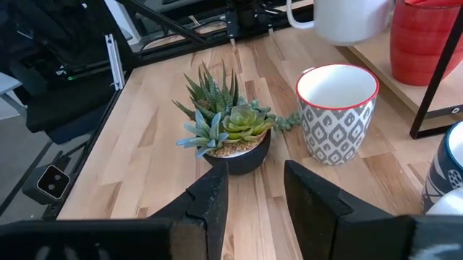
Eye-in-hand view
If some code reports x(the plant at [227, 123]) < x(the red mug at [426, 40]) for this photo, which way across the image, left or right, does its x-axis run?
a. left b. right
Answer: b. right
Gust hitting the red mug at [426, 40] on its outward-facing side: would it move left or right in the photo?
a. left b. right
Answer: a. left
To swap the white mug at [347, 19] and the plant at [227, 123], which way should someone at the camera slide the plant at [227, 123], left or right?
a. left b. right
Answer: b. right
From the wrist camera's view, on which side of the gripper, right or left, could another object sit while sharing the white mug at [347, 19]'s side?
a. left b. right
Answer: b. right
